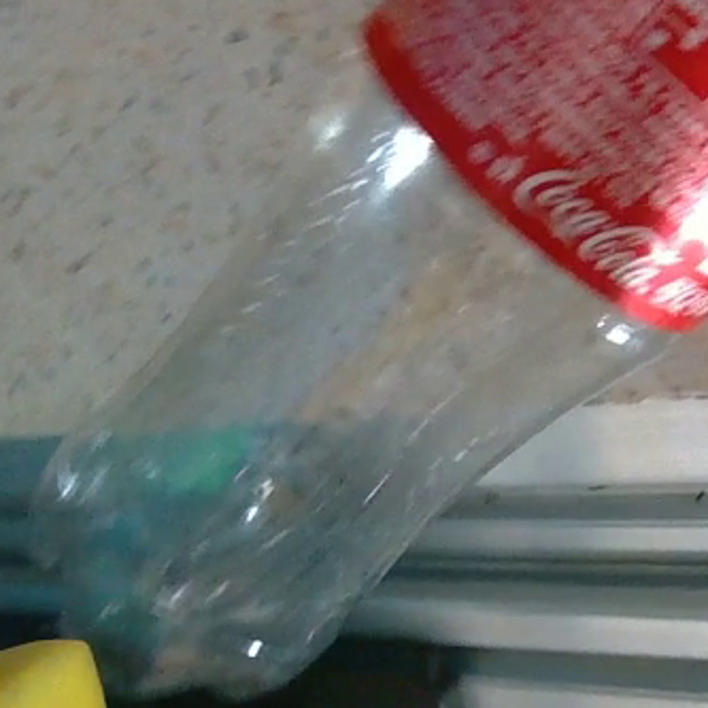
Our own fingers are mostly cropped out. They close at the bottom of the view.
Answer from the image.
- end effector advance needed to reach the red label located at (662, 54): 2.0 cm
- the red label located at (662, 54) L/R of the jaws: Right
